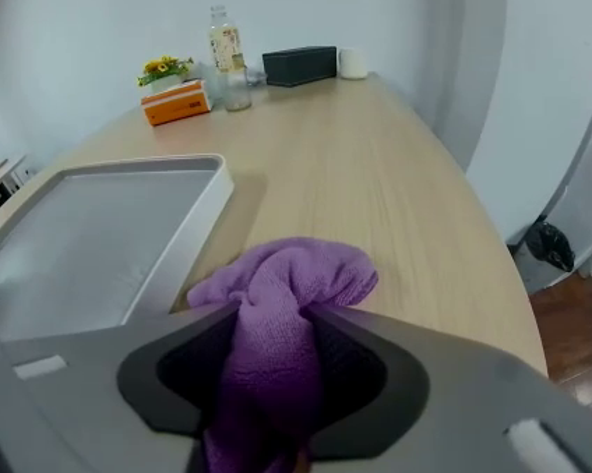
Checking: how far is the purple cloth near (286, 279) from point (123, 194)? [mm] 224 millimeters.
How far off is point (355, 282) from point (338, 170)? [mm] 137 millimeters.
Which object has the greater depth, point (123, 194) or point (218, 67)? Point (218, 67).
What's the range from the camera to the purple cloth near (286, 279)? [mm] 110 millimeters.
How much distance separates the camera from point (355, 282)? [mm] 119 millimeters.
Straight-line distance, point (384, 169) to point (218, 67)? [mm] 370 millimeters.
